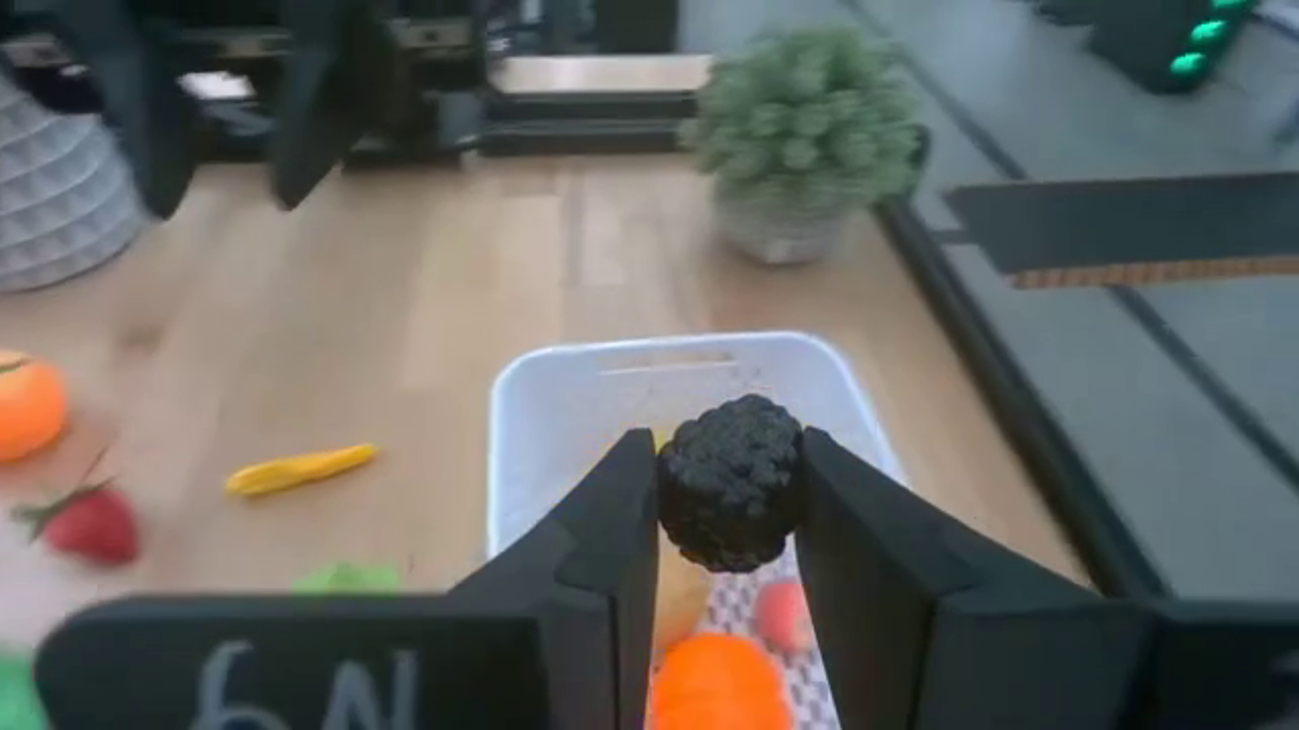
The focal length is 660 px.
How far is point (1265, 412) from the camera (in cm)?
157.8
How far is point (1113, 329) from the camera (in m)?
1.74
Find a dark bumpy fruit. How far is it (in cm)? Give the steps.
Location: (727, 457)
Edge pixels: (729, 402), (729, 570)
Apparent span = 570 - 402 = 168 px
True span ~ 2.6 cm
Distance from the camera = focal length * true span / apparent span = 660 * 2.6 / 168 = 10.2 cm
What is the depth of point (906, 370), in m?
0.40
